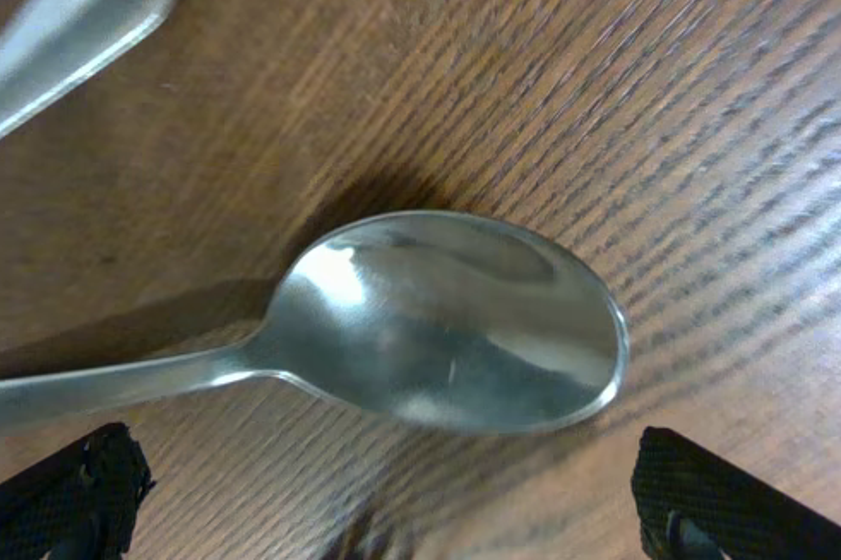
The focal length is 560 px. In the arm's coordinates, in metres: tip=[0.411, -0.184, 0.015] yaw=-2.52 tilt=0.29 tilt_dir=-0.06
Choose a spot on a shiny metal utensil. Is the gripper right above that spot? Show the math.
Shiny metal utensil: at (444, 322)
Spot straight below the gripper: (401, 407)
Gap right in the image ~ 0.008 m
Gap up in the image ~ 0.019 m
Image right, in the arm's axes = (cos(yaw), sin(yaw)) = (cos(-2.52), sin(-2.52)) = (-0.813, -0.582)
Image up, in the arm's axes = (-sin(yaw), cos(yaw)) = (0.582, -0.813)
Move = gap right * image right + gap up * image up = 0.008 * (-0.813, -0.582) + 0.019 * (0.582, -0.813) = (0.005, -0.020) m
New position = tip + move = (0.411, -0.184) + (0.005, -0.020) = (0.416, -0.204) m
Distance to move = sqrt(0.005**2 + (-0.020)**2) = 0.021 m
Lined up (within 0.02 m)? 0.021 >= 0.02, so no
